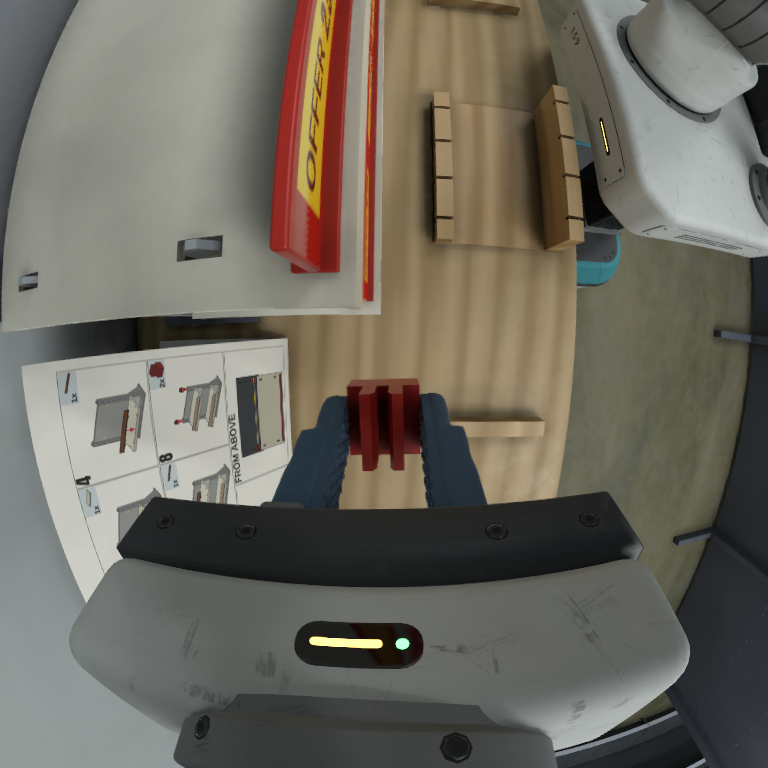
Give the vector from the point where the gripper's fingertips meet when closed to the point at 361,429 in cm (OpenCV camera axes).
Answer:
(-0.9, 0.3, -2.7)

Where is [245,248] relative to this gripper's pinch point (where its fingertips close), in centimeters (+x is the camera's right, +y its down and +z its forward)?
(-4.2, -5.4, -6.3)

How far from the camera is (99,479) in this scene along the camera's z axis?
24.9 cm

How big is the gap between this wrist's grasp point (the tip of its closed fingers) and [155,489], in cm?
27.2

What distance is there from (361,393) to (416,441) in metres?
0.04

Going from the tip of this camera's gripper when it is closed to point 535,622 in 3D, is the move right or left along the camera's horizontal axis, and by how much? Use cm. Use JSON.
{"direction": "right", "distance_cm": 2.3}

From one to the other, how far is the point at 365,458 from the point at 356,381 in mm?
40

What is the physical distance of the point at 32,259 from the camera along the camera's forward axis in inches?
3.96

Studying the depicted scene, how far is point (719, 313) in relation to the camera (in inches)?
42.61

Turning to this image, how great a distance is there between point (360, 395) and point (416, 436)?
35mm

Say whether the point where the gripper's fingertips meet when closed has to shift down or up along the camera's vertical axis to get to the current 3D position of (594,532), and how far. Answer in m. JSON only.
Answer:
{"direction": "down", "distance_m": 0.016}

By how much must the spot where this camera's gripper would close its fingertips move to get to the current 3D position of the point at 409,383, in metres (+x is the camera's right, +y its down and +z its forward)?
(0.010, -0.014, -0.008)

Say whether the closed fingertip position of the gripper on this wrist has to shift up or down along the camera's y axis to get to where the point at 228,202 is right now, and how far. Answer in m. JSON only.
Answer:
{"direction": "up", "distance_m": 0.069}

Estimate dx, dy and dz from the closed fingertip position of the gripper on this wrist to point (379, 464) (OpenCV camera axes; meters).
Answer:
(-0.006, 0.089, 0.302)

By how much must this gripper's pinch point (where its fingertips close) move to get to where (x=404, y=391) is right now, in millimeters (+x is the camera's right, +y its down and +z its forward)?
(8, -10, -11)

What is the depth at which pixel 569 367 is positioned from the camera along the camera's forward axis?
436mm

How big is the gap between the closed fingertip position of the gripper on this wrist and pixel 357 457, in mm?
314

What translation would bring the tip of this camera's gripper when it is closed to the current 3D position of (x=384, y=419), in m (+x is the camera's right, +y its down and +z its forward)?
(0.000, 0.001, -0.009)

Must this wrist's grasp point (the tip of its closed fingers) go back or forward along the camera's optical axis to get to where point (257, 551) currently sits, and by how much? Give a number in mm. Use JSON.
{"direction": "back", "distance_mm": 100}

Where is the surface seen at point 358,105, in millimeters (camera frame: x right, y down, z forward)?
(-8, -86, 92)
